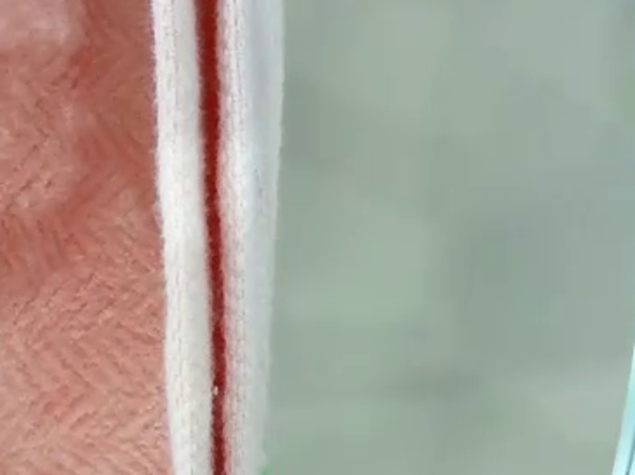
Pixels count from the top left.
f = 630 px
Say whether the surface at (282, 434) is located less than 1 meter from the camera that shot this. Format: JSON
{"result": true}
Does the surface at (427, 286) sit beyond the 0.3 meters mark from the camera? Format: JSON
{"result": true}
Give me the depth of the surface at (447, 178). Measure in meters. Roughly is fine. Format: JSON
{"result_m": 0.51}
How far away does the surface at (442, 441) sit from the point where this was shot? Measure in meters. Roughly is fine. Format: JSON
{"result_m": 0.53}
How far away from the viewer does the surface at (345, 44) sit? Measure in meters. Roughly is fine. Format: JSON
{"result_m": 0.50}
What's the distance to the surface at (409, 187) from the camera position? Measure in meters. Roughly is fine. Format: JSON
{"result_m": 0.51}
